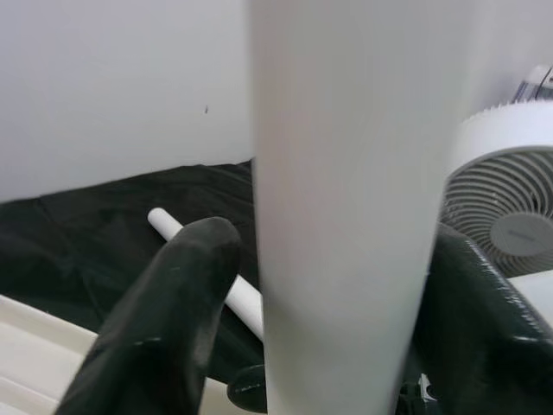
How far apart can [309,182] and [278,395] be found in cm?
5.4

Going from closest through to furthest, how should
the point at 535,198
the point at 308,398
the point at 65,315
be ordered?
the point at 308,398 → the point at 65,315 → the point at 535,198

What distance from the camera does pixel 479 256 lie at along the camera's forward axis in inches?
2.70

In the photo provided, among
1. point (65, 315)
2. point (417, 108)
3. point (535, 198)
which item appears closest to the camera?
point (417, 108)

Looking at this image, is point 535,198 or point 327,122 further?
point 535,198

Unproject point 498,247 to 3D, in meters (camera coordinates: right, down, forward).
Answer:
(0.295, 0.055, 0.470)

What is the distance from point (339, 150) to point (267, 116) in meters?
0.01

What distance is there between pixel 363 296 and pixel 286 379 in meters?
0.03

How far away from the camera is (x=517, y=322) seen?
0.06 metres

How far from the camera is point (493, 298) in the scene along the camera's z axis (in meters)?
0.06

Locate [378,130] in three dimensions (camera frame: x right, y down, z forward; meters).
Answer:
(0.016, -0.012, 0.056)

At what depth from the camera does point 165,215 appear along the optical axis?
45.0cm

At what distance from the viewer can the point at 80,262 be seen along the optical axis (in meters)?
0.36

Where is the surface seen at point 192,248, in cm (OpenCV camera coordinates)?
(-1.8, 0.9, 7.6)

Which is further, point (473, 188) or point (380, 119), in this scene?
point (473, 188)

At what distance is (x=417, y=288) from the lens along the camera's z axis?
0.07 meters

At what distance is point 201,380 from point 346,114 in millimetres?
55

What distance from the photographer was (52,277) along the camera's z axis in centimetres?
33.9

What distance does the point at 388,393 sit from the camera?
0.262ft

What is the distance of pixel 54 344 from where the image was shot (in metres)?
0.28

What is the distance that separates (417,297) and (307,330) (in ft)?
0.07

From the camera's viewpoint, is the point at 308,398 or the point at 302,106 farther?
the point at 308,398

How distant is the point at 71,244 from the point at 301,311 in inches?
15.49
